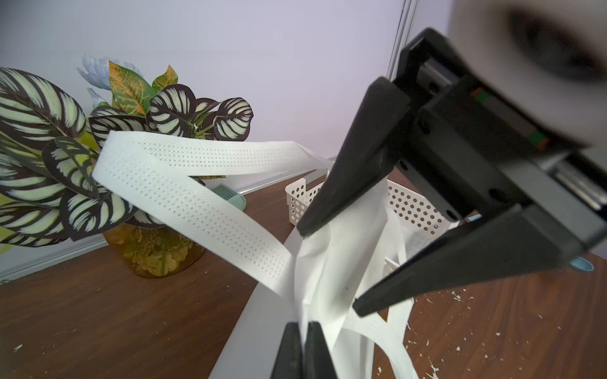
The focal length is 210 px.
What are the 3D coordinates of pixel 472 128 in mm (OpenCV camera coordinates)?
(62, -27, 78)

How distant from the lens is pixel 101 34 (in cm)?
31.4

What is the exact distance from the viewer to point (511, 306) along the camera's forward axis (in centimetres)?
36.7

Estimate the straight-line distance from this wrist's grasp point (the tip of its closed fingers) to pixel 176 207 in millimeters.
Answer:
80

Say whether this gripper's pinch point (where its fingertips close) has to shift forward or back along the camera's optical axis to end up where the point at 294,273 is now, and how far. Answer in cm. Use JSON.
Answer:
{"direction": "forward", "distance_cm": 1.9}

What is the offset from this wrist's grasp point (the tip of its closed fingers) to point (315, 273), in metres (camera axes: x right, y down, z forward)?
(0.006, -0.020, 0.009)

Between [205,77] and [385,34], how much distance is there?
22.22 inches

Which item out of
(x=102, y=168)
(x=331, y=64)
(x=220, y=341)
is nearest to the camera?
(x=102, y=168)

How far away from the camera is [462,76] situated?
0.285 feet

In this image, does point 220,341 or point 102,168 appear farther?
point 220,341

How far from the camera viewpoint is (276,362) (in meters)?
0.07

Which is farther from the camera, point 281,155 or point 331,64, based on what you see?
point 331,64

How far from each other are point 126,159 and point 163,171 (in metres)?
0.02

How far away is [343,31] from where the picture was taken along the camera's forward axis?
22.00 inches

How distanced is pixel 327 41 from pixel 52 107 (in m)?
0.55

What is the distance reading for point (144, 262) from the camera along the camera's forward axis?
351 millimetres

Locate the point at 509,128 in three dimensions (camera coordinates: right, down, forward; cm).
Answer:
(7.1, -2.6, 7.4)

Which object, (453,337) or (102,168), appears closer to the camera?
(102,168)

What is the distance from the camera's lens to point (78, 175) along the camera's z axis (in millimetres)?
168

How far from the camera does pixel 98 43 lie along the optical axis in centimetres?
31.6

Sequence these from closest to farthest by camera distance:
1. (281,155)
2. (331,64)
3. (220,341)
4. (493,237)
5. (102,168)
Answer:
(493,237) → (102,168) → (281,155) → (220,341) → (331,64)

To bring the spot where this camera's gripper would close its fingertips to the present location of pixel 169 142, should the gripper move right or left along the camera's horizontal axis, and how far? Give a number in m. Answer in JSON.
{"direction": "left", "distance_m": 0.081}

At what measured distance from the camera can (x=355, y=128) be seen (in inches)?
3.87

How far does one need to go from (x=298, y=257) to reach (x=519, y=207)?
0.09m

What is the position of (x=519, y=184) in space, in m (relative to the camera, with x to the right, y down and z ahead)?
(0.071, -0.007, 0.070)

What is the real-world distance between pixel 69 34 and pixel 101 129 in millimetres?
248

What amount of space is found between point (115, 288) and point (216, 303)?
0.568 feet
